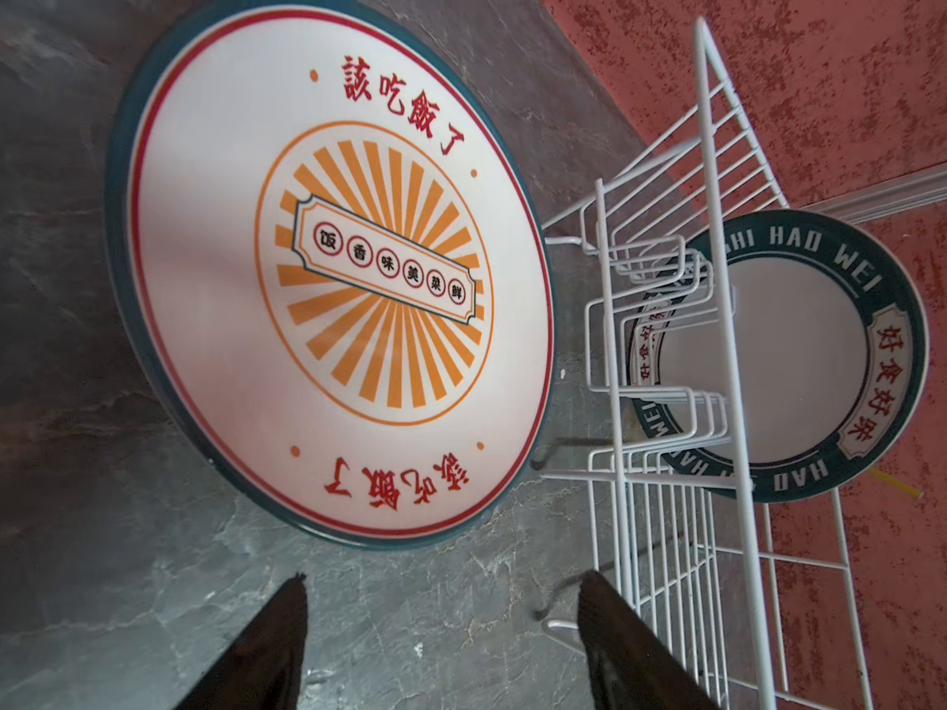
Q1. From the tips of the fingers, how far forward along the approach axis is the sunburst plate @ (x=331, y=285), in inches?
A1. ~3.7 in

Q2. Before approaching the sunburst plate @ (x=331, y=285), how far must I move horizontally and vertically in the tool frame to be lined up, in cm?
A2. 4.2 cm left / 4.1 cm up

